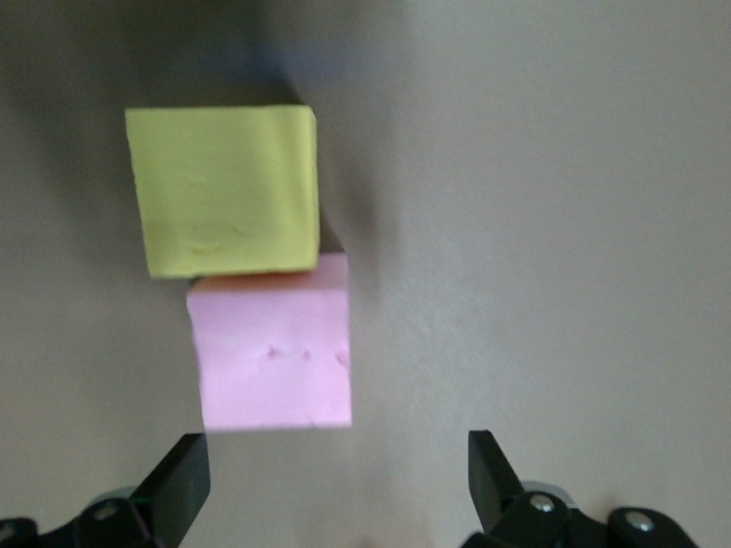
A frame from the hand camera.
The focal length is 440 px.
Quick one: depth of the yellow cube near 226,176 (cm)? approximately 15.4 cm
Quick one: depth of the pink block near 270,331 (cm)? approximately 16.9 cm
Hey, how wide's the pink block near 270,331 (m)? approximately 0.058 m
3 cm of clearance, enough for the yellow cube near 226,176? no
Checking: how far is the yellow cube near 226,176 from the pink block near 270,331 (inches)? approximately 2.3 in
